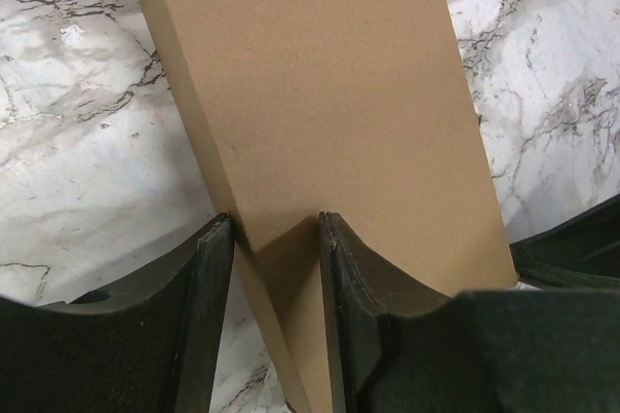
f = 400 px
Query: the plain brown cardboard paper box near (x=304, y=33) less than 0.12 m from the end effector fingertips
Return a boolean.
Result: true
